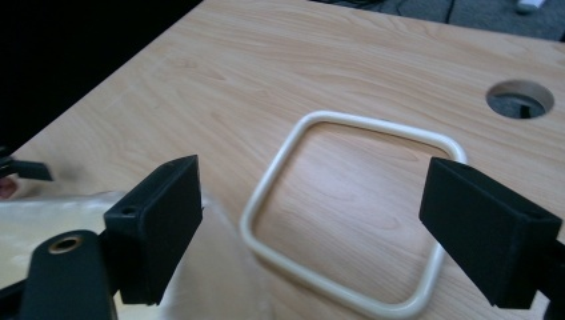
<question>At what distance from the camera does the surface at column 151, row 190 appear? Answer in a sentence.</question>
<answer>The depth is 7.5cm.</answer>
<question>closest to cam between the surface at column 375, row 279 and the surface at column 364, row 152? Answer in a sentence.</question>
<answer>It's the surface at column 375, row 279.</answer>
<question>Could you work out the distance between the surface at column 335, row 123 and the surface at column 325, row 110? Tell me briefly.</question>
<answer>Somewhere around 2.3cm.</answer>
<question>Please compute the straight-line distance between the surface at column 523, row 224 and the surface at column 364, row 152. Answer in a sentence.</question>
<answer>The distance is about 21.9cm.</answer>
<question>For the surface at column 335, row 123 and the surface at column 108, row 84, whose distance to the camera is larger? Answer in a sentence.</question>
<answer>My answer is the surface at column 108, row 84.</answer>
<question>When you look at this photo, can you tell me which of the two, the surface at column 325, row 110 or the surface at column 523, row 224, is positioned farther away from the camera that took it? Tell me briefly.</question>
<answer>Farther: the surface at column 325, row 110</answer>
